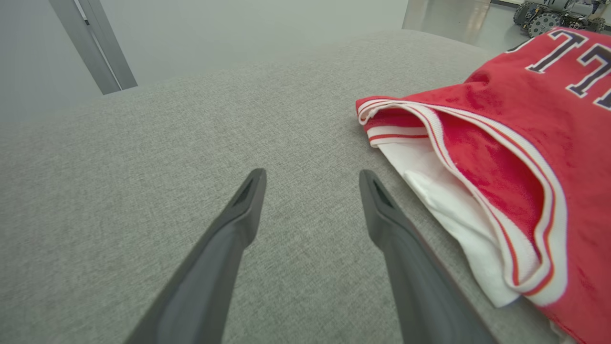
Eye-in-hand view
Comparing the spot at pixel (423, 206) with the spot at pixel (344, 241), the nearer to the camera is the spot at pixel (344, 241).
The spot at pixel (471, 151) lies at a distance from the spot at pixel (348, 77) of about 16.8 centimetres.
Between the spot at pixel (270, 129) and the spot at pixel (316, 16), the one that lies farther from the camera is the spot at pixel (316, 16).
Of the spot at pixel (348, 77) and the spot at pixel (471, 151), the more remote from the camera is the spot at pixel (348, 77).
